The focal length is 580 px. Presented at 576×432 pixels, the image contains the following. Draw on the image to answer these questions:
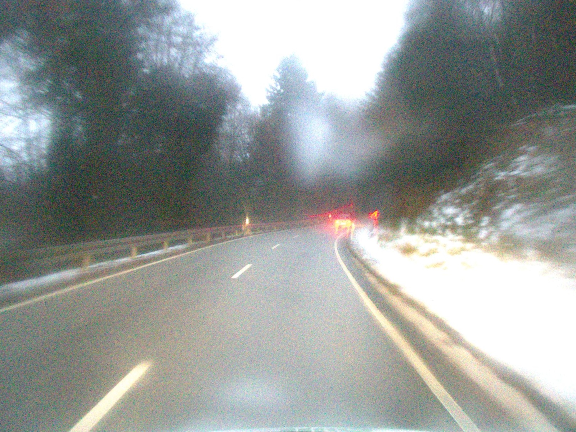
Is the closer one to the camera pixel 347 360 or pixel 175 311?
pixel 347 360

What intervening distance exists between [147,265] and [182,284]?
4.55 m

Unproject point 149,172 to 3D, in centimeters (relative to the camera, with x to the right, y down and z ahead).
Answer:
(-677, -205, 2856)

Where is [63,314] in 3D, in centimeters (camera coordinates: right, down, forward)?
(-334, 139, 870)

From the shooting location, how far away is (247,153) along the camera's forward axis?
184 ft

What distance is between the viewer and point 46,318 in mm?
8464

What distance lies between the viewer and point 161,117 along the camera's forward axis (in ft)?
117

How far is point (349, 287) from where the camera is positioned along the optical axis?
1306 centimetres

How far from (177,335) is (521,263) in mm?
6133

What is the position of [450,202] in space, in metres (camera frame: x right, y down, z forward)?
(4.84, -0.38, 17.23)

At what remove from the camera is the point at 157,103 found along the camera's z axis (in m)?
34.7

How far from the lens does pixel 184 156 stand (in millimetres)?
35550

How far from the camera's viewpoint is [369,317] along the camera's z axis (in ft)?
29.6

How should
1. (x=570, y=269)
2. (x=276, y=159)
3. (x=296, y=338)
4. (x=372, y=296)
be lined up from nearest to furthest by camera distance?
(x=296, y=338)
(x=570, y=269)
(x=372, y=296)
(x=276, y=159)

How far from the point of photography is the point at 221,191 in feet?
191

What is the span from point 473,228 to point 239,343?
8.20 metres

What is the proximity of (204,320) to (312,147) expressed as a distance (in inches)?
2849

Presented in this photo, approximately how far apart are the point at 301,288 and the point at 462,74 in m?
9.90

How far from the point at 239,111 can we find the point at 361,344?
1149 inches

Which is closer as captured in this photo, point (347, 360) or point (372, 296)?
point (347, 360)

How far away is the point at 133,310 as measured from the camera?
29.7 ft

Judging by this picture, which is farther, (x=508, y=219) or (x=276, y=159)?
(x=276, y=159)

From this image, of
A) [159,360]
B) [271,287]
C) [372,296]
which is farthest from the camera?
[271,287]
